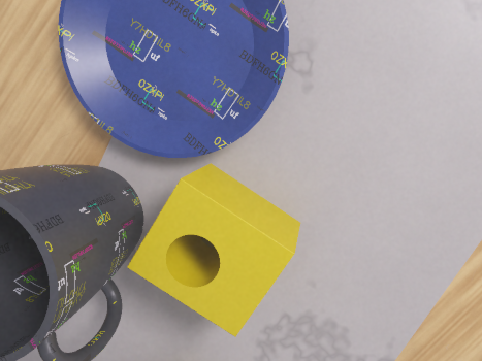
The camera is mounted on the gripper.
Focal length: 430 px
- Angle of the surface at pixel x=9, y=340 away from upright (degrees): 0
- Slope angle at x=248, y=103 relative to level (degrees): 33
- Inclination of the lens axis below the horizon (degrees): 76
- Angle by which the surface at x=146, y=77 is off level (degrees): 0
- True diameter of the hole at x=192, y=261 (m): 0.033
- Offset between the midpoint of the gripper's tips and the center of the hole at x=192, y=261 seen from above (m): 0.063
